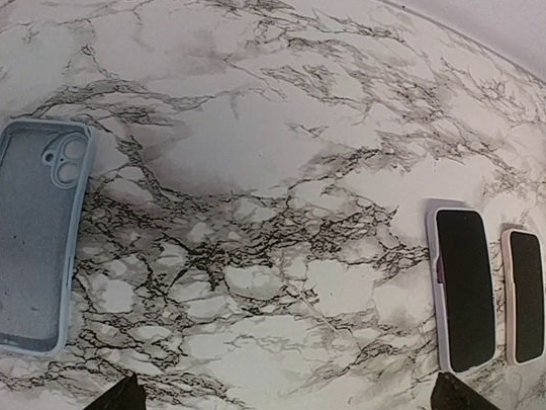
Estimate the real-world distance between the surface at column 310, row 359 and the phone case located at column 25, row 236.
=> Roughly 20.9 cm.
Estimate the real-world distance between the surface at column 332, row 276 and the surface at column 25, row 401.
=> Roughly 23.1 cm.
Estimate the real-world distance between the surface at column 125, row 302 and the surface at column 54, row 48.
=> Roughly 21.1 cm.
